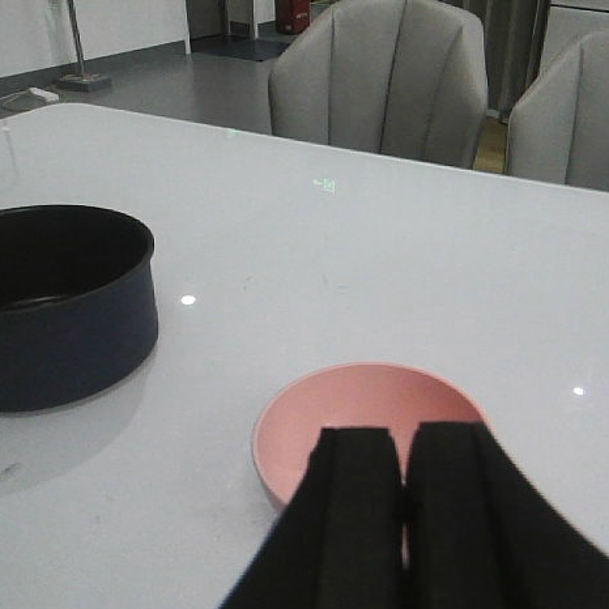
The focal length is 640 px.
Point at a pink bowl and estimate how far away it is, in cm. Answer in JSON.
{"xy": [394, 397], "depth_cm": 42.8}
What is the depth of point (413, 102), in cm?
135.3
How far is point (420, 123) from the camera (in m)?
1.354
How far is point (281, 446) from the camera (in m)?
0.384
